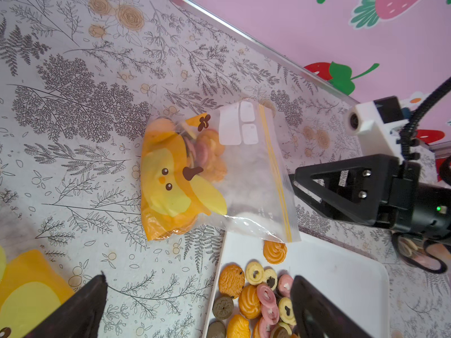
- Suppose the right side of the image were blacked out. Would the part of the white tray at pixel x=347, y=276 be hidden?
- Yes.
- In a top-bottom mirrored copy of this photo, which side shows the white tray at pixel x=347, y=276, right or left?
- Right.
